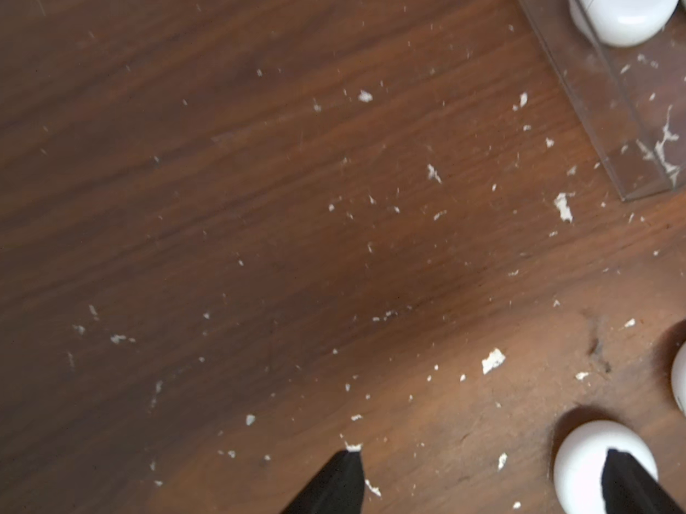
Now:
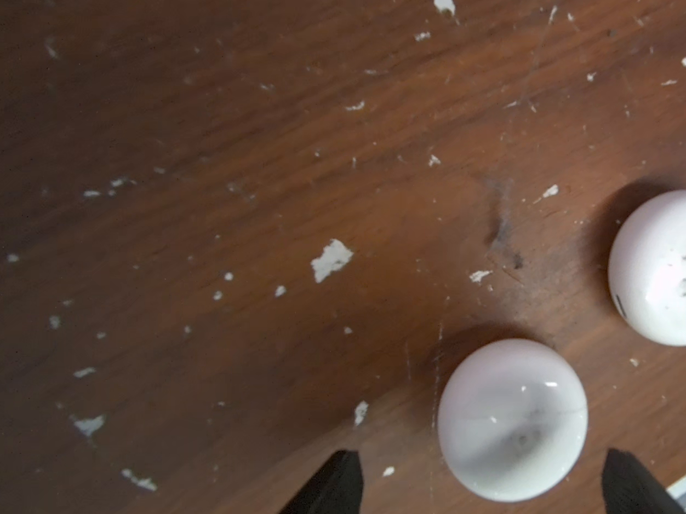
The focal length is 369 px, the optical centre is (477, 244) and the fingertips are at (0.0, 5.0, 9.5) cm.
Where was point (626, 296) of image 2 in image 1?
[683, 398]
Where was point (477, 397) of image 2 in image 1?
[581, 459]
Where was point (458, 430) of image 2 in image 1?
[568, 481]
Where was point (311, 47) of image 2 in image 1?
[492, 242]
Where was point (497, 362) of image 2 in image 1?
[594, 435]
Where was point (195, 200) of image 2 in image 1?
[425, 323]
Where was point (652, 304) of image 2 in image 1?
out of view
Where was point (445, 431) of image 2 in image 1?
[559, 480]
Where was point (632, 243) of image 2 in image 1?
out of view
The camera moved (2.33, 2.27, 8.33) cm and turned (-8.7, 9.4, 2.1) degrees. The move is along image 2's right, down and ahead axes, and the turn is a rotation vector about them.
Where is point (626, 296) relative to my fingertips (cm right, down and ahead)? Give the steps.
Same point in image 1: (683, 398)
Lens distortion: small, but non-square pixels can throw off triangulation
Depth by eye ~ 12.0 cm
Right of the camera = (x - centre x) * depth / focal length = (626 - 477) * 12.0 / 369 = 4.8 cm
Down from the camera = (y - centre y) * depth / focal length = (296 - 244) * 12.0 / 369 = 1.7 cm
Offset = (right, down, depth) - fingertips = (4.8, 1.7, 12.0) - (0.0, 5.0, 9.5) = (4.8, -3.3, 2.5) cm
Between the fingers? no
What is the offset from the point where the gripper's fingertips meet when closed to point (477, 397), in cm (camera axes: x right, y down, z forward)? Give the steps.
Same point in image 1: (581, 459)
Lens distortion: small
Corrected for the turn = (581, 459) rotated by (8.7, -9.4, -2.1) degrees = (519, 382)
Shift in x = 519 - 477 = 42 px
Pixels from centre = 519 - 477 = 42 px
Depth = (focal length * move right - pixels from centre * move ahead) / shift = (369 * 2.33 - 42 * 8.33) / 42 = (859.77 - 349.86) / 42 = 509.91 / 42 = 12.1 cm
Right of the camera ~ 0.0 cm
Down from the camera ~ 4.7 cm
Offset = (right, down, depth) - fingertips = (0.0, 4.7, 12.1) - (0.0, 5.0, 9.5) = (0.0, -0.3, 2.6) cm
Between the fingers? no
